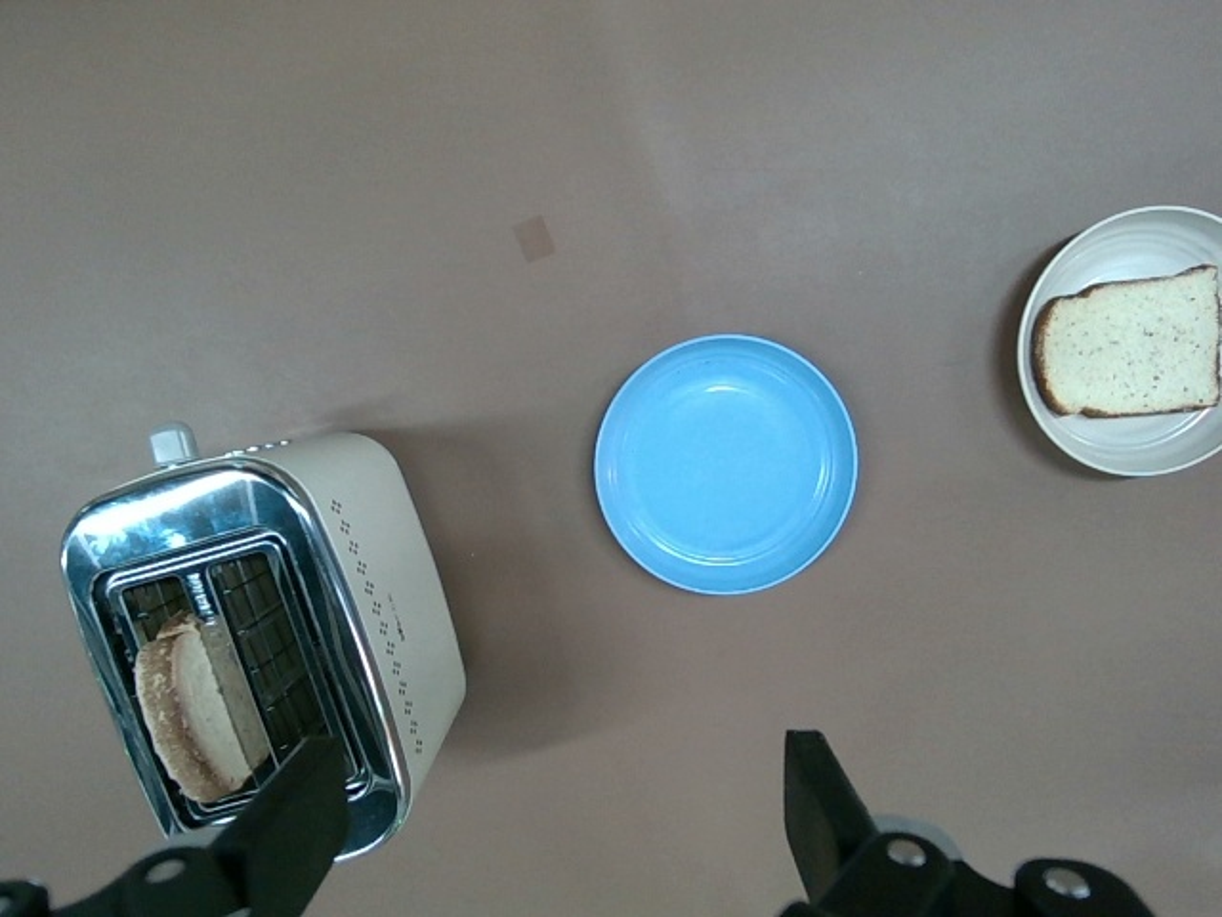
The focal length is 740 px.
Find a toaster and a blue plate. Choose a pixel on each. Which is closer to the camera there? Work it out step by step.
Toaster: pixel (382, 595), depth ≈ 46.3 cm
Blue plate: pixel (724, 465), depth ≈ 57.3 cm
Depths: 46.3 < 57.3
Closer to the camera: toaster
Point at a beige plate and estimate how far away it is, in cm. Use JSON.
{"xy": [1146, 451], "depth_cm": 56.6}
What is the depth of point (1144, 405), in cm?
55.7
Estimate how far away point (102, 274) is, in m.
0.56
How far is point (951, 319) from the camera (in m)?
0.57
